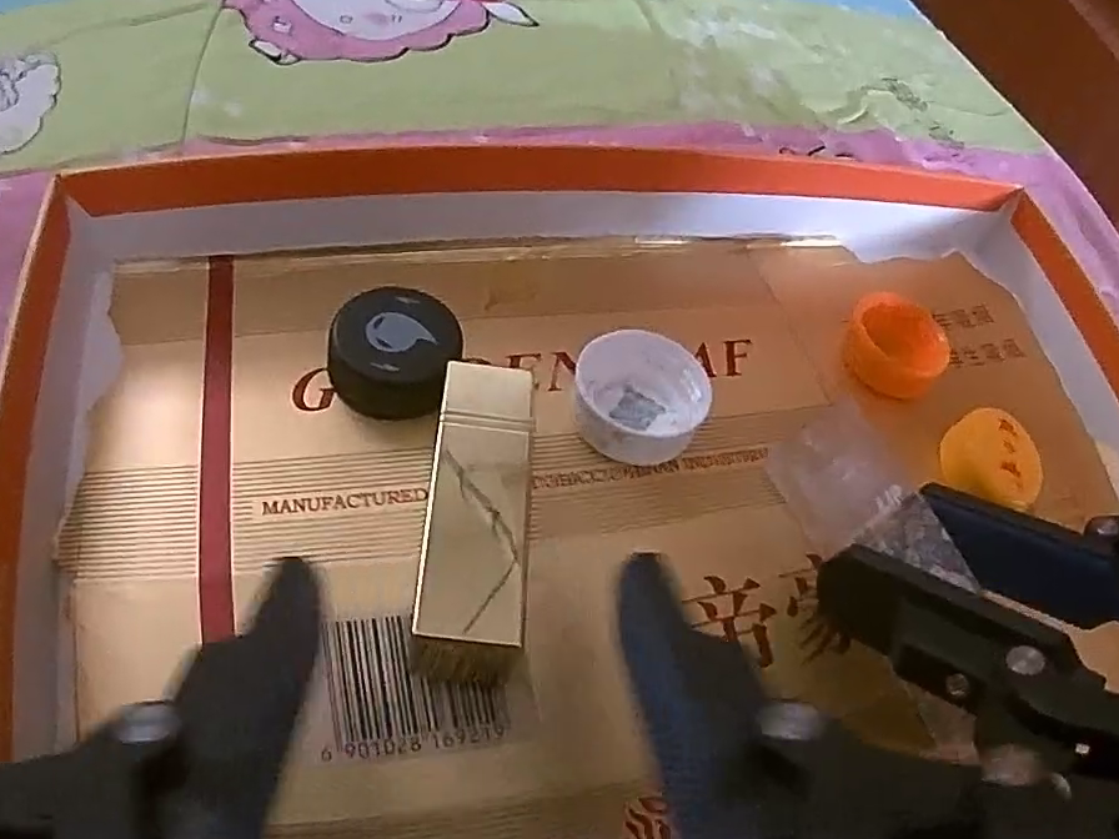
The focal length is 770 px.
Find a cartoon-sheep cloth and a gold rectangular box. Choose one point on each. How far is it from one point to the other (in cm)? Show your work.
Cartoon-sheep cloth: pixel (359, 4), depth ≈ 28.3 cm
Gold rectangular box: pixel (476, 513), depth ≈ 13.1 cm
Gap across the image ≈ 18.0 cm
Depth gap = 28.3 - 13.1 = 15.2 cm
Distance = √(gap across the image² + depth gap²) = √(18.0² + 15.2²) = 23.6 cm
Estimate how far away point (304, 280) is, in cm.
18.5
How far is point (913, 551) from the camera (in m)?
0.136
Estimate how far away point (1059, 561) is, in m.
0.118
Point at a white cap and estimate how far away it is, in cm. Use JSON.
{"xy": [642, 395], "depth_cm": 16.2}
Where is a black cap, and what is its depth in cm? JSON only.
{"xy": [392, 351], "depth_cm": 16.0}
